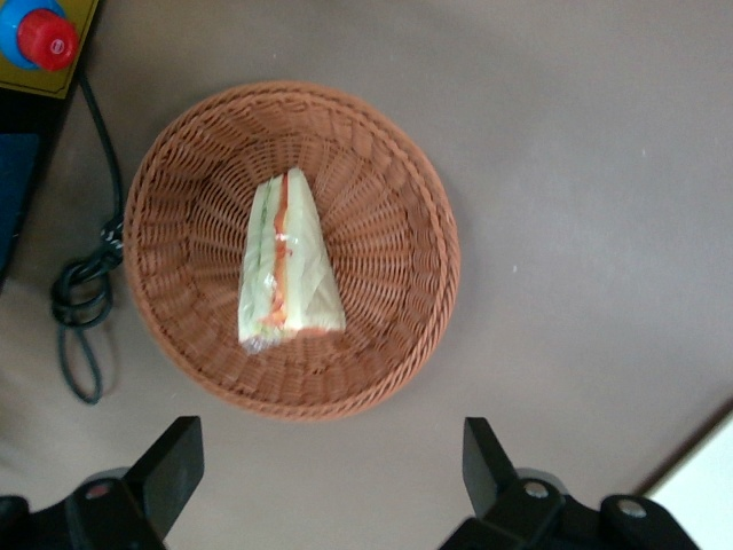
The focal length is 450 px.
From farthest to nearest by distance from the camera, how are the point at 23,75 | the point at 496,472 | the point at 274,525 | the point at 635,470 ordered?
the point at 274,525 → the point at 635,470 → the point at 23,75 → the point at 496,472

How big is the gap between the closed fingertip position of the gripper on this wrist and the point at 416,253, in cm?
25.1

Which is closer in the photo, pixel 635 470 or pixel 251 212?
pixel 251 212

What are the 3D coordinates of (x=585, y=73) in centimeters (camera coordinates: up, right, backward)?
(16.9, 17.7, -36.1)

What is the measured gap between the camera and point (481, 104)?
0.38 m

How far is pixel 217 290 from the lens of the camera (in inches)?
17.03

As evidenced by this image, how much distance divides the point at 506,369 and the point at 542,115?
0.23 metres

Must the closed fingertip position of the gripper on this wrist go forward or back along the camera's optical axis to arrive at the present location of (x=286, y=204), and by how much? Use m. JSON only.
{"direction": "forward", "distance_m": 0.193}

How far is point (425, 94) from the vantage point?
38.0cm

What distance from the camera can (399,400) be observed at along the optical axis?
0.46 m

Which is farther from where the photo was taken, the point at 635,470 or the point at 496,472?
the point at 635,470

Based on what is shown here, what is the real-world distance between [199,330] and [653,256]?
424 millimetres

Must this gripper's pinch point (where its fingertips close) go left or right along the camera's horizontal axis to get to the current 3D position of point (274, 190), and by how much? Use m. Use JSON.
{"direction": "left", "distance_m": 0.068}

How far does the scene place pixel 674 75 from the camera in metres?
0.35

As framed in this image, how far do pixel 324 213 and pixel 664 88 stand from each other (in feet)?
0.97

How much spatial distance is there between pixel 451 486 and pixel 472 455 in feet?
1.26

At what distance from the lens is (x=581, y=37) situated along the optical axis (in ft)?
1.17

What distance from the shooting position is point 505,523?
92 mm

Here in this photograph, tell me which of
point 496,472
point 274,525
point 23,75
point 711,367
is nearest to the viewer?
point 496,472

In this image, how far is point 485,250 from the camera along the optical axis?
406 mm

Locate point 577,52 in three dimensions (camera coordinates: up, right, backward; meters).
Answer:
(0.186, 0.169, -0.358)

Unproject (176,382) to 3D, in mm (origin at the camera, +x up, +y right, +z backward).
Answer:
(-111, -210, -484)

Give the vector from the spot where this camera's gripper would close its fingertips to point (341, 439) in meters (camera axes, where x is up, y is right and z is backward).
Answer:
(-0.118, -0.018, -0.312)

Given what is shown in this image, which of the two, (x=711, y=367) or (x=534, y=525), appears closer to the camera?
(x=534, y=525)

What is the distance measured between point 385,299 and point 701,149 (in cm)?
29.2

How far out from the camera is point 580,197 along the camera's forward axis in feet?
1.26

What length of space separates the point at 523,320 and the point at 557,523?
34.0cm
